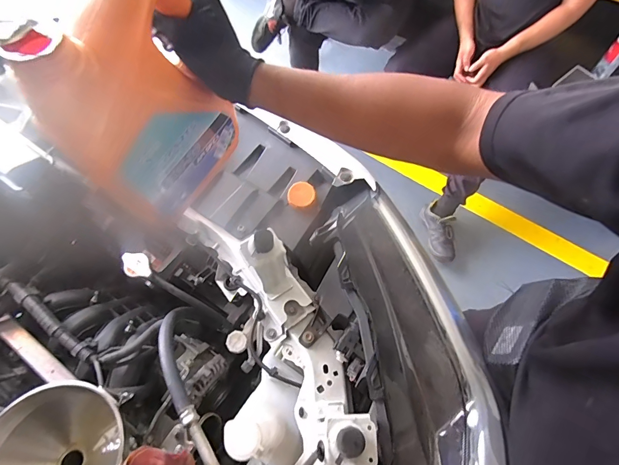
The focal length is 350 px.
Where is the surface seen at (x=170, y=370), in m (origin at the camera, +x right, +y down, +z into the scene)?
(-0.209, 0.208, 0.532)

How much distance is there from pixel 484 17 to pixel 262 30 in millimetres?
835

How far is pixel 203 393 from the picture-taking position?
68.9 cm

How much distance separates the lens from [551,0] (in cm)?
121.4

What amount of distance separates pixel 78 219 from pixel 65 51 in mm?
639

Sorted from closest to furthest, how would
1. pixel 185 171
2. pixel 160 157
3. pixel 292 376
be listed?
1. pixel 160 157
2. pixel 185 171
3. pixel 292 376

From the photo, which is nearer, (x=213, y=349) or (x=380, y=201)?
(x=380, y=201)

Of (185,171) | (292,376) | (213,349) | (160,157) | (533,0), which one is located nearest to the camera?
(160,157)

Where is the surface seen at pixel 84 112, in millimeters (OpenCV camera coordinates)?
(-205, -109, 321)

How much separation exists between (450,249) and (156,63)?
1361 millimetres

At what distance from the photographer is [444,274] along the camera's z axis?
1.452 metres

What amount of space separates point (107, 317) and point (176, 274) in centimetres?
15.2

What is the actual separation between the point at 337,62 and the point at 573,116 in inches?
73.60

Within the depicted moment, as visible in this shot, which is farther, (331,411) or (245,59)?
(331,411)

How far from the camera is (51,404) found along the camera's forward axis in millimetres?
478

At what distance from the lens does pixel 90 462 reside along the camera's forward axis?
431mm

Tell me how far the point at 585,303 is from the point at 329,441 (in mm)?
304

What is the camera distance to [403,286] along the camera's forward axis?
0.525m

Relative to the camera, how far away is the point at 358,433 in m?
0.392

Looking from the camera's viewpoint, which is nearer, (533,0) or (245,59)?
(245,59)

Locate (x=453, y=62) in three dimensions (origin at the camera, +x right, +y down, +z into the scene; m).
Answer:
(0.551, -0.648, 1.346)

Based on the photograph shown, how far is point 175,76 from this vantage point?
0.390m

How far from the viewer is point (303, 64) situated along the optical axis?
61.10 inches
